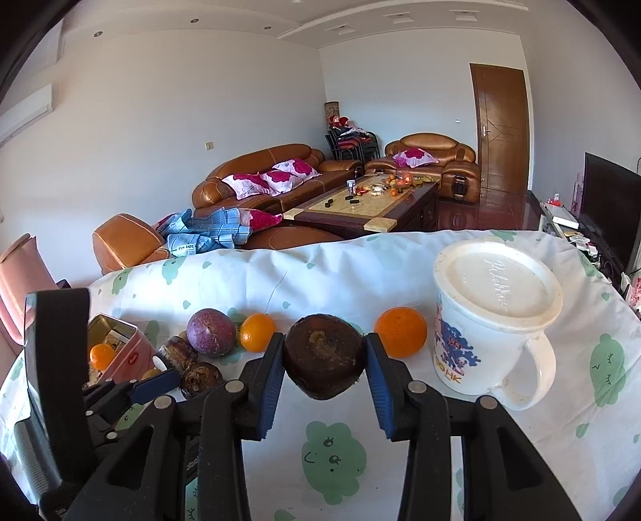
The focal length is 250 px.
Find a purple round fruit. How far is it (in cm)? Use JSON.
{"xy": [210, 328], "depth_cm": 21.6}
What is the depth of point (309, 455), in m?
0.14
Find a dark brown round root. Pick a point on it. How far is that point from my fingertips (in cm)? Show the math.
Where the fingertips would meet: pixel (325, 343), depth ≈ 12.9 cm
Dark brown round root: pixel (323, 351), depth ≈ 10.5 cm
Ahead = object depth - fingertip depth = 10.5 - 12.9 = -2.4 cm
Right of the fingertips ≈ -0.1 cm
Down from the fingertips ≈ -0.3 cm
Distance = √(ahead² + right² + down²) = √((-2.4)² + (-0.1)² + (-0.3)²) = 2.4 cm
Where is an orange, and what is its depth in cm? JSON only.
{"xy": [401, 328], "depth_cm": 20.0}
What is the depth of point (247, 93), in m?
2.51
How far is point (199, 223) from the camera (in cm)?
134.5
